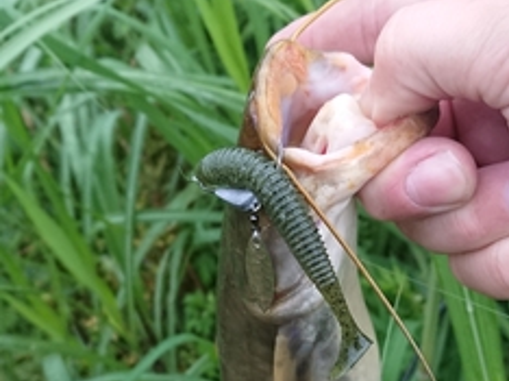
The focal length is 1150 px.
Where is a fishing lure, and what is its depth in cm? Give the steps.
Location: (292, 227)
Endpoints: (229, 149), (366, 351)
Apparent size = sqrt((366 - 229)^2 + (351 - 149)^2) = 244 px
True size: about 6.2 cm
Depth = focal length * true size / apparent size = 1150 * 6.2 / 244 = 29.2 cm
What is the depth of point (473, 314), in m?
0.401
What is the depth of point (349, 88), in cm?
34.5
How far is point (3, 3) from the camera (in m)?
0.401
